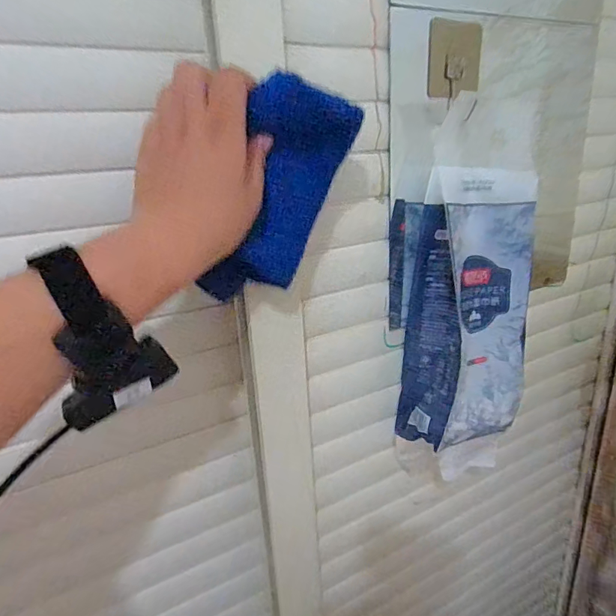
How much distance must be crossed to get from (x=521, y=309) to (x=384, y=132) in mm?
240

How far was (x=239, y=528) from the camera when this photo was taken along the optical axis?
51.7cm

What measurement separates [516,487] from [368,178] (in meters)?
0.574

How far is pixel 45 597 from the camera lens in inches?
16.48

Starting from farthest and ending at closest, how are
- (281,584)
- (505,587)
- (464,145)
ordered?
(505,587)
(281,584)
(464,145)

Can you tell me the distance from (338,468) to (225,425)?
0.449 feet

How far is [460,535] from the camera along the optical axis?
659mm

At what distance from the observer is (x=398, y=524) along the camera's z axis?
0.577m

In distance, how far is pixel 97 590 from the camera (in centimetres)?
45.1

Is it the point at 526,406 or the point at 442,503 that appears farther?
the point at 526,406

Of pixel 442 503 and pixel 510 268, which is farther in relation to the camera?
pixel 442 503

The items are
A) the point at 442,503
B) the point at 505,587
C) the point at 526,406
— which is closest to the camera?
the point at 442,503

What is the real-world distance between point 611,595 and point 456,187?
2.938 ft

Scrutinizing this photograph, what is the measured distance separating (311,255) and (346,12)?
0.201 meters

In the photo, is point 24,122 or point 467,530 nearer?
point 24,122

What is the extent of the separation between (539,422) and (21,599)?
69.1 cm

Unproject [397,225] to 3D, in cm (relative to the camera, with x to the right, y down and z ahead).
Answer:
(9.7, -8.9, 47.6)

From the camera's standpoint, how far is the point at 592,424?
741 millimetres

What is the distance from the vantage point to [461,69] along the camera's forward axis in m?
0.426

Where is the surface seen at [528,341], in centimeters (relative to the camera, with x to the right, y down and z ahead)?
(32.1, 4.8, 64.1)

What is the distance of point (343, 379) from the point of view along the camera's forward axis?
1.524 ft

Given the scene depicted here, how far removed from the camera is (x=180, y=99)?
0.921 ft

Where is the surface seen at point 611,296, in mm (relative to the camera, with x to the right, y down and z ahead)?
(454, -17, 661)
